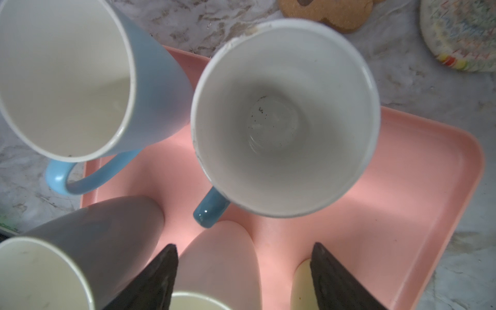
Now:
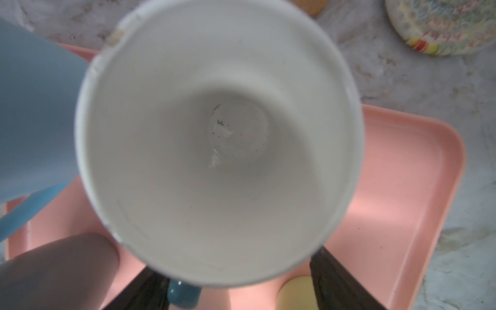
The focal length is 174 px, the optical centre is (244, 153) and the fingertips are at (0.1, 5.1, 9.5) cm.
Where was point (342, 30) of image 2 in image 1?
[378, 43]
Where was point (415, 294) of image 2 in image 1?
[423, 287]
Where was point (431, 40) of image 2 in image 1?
[460, 57]
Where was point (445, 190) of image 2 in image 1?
[461, 195]
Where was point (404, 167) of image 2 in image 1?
[424, 169]
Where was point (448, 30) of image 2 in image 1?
[478, 50]
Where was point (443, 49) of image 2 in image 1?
[471, 66]
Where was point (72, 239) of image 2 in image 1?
[129, 198]
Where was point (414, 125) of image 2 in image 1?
[437, 131]
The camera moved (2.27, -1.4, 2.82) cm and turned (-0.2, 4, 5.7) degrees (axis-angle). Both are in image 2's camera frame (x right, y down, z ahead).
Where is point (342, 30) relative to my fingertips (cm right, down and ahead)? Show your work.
Same point in image 1: (378, 43)
Lens distortion: small
Without the rotation = (378, 43) rotated by (0.2, -4, -5.7) degrees = (349, 36)
Disparity in x = 349 - 342 = 7 px, too small to triangulate
Estimated depth: about 13.9 cm
Right of the camera: about 7.9 cm
Down from the camera: about -9.2 cm
Offset = (right, down, depth) - fingertips = (7.9, -9.2, 13.9) - (0.1, 5.1, 9.5) = (7.8, -14.3, 4.4) cm
Is that point where the fingertips would close? no
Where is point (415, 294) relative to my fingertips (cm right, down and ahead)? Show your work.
Same point in image 1: (423, 287)
Lens distortion: small
Without the rotation = (423, 287) rotated by (0.2, -4, -5.7) degrees = (410, 261)
Disparity in y = 261 - 294 = -33 px
Pixels from centre = 261 - 153 = 108 px
Depth = (focal length * move down - pixels from centre * move ahead) / disparity = (174 * (-1.4) - 108 * 2.82) / (-33) = (-243.6 - 304.56) / (-33) = -548.16 / (-33) = 16.6 cm
Right of the camera: about 16.3 cm
Down from the camera: about 12.5 cm
Offset = (right, down, depth) - fingertips = (16.3, 12.5, 16.6) - (0.1, 5.1, 9.5) = (16.2, 7.4, 7.1) cm
Is that point where the fingertips would close? no
